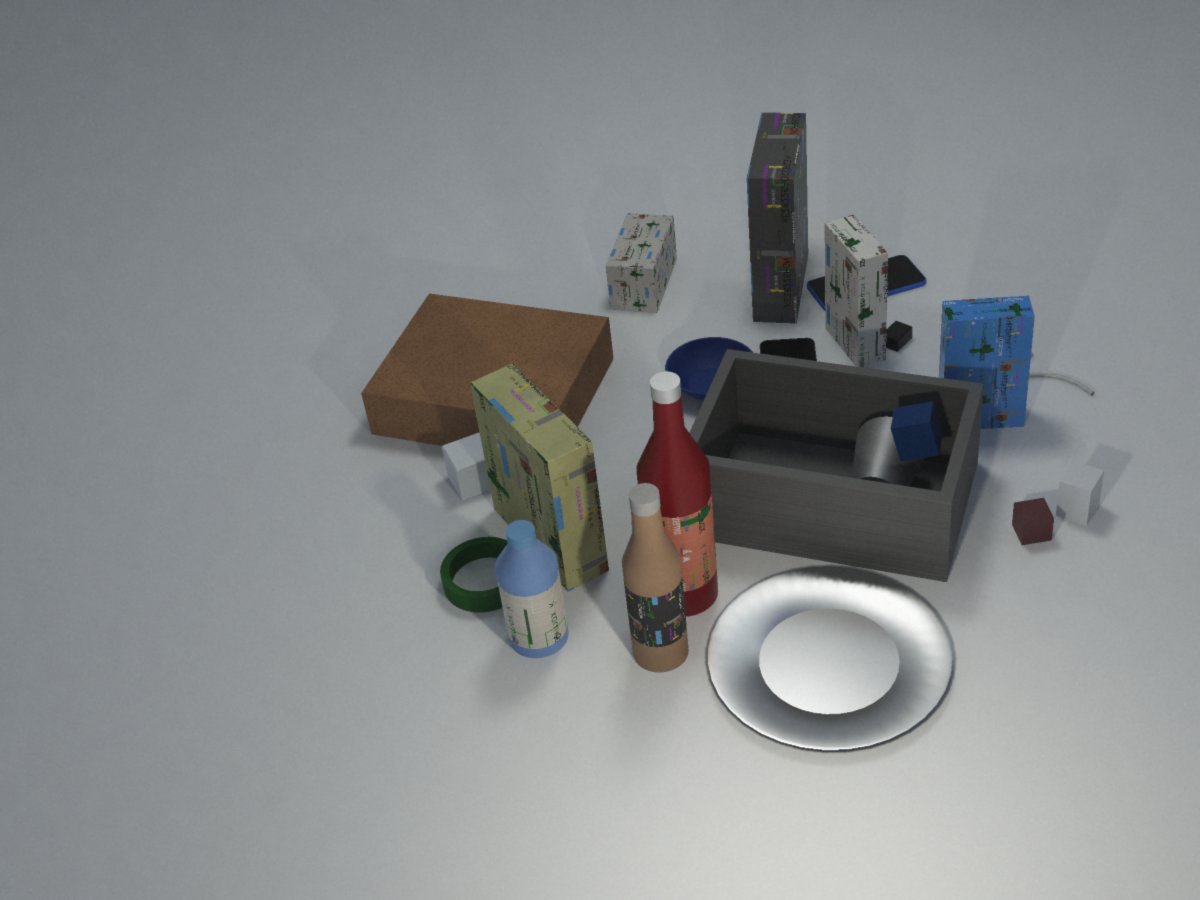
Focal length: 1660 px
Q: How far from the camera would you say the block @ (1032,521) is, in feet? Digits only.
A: 6.0
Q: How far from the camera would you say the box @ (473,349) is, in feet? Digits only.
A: 6.9
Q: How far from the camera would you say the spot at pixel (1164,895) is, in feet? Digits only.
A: 4.9
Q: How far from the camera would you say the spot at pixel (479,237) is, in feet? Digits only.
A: 7.9
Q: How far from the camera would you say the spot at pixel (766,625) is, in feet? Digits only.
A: 5.8
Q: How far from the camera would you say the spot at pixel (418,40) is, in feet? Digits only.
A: 9.5
